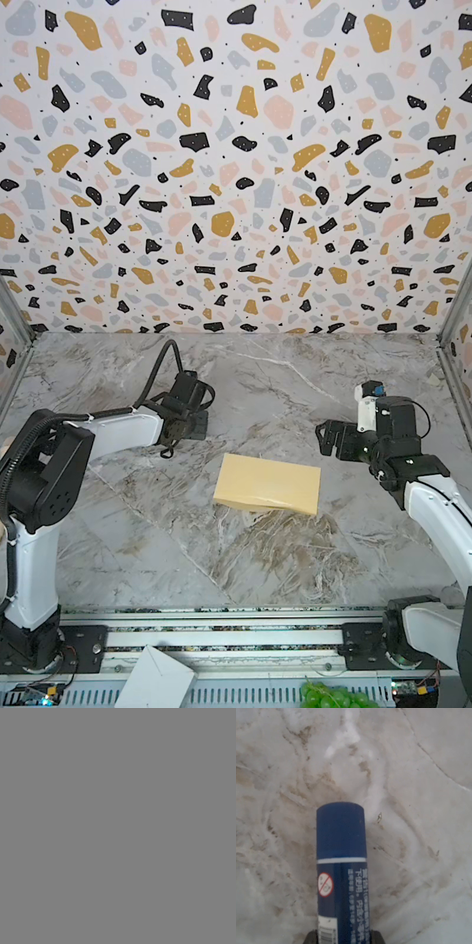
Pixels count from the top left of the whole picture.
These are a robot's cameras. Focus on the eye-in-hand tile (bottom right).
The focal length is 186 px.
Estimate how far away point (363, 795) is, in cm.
11.3
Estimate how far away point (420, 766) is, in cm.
11.4
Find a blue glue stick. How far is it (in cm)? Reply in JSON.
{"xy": [341, 862], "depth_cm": 8.1}
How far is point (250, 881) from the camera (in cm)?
10.9
